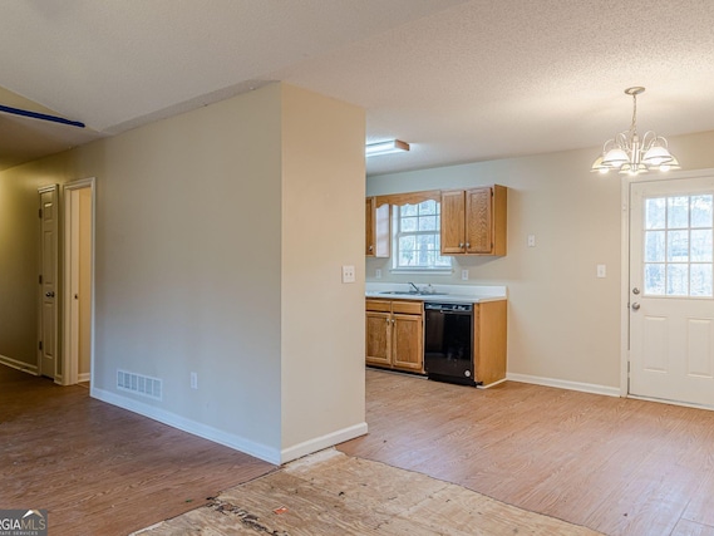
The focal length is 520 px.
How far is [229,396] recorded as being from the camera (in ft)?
11.5

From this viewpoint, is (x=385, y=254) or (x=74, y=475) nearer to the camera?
(x=74, y=475)

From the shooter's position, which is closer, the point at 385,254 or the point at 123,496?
the point at 123,496

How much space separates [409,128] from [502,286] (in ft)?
7.01

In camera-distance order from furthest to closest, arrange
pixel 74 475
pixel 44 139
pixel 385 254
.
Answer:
1. pixel 385 254
2. pixel 44 139
3. pixel 74 475

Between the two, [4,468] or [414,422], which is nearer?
[4,468]

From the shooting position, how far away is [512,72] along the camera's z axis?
9.88ft

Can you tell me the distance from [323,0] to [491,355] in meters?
3.78

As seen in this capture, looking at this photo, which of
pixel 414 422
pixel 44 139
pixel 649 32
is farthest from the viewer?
pixel 44 139

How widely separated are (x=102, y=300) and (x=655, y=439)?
4598mm

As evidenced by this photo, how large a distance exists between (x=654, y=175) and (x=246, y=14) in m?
3.69

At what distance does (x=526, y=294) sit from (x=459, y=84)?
275cm

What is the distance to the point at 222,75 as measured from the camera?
10.4 ft

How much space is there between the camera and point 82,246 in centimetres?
547

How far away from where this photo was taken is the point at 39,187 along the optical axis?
5650 millimetres

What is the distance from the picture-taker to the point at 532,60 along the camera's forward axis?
112 inches

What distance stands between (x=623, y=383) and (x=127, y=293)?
444 centimetres

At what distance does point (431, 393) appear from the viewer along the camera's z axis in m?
4.88

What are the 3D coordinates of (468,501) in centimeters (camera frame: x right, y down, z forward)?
(57, 119, 265)

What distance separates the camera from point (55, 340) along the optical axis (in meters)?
5.46

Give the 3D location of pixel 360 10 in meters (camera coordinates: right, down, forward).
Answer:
(0.02, -1.18, 2.41)

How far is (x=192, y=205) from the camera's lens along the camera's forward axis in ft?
12.5

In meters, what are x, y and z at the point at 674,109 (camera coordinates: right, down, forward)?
(2.25, -1.12, 3.66)
